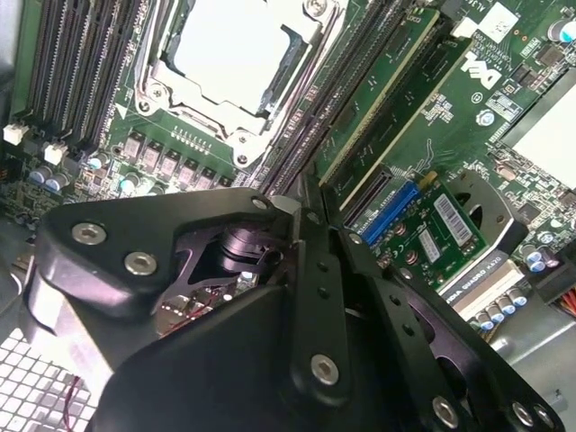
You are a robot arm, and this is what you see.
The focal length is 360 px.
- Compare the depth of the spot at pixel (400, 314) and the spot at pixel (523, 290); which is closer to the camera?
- the spot at pixel (400, 314)
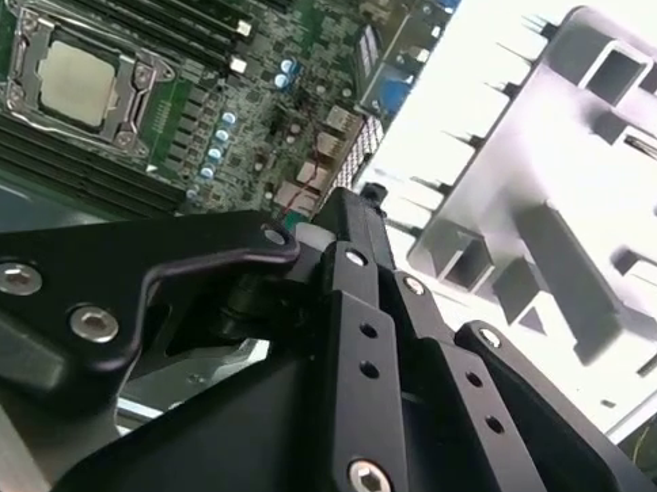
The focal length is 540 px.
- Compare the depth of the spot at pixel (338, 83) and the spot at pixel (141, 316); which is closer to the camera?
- the spot at pixel (141, 316)
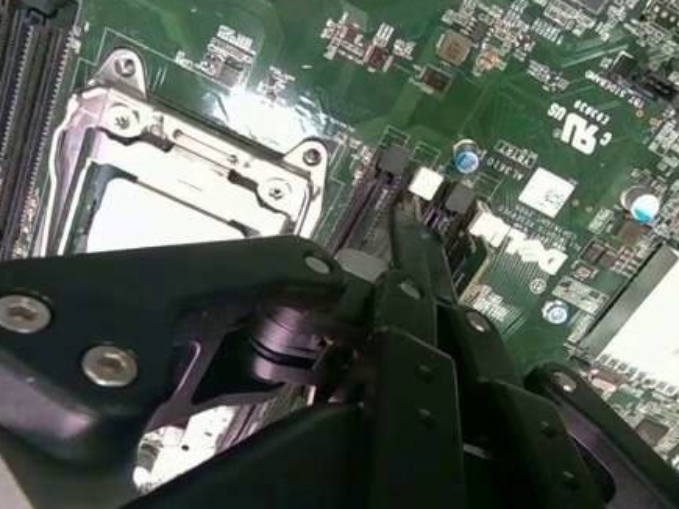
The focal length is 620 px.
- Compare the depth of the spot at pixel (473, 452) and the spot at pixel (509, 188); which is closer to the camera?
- the spot at pixel (473, 452)
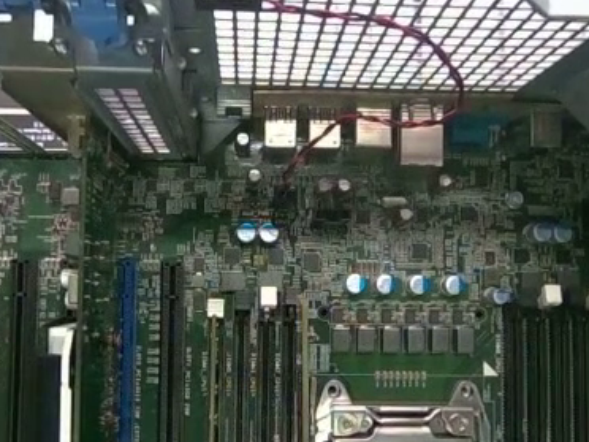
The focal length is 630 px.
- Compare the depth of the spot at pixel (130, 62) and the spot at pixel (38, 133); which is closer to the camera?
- the spot at pixel (130, 62)
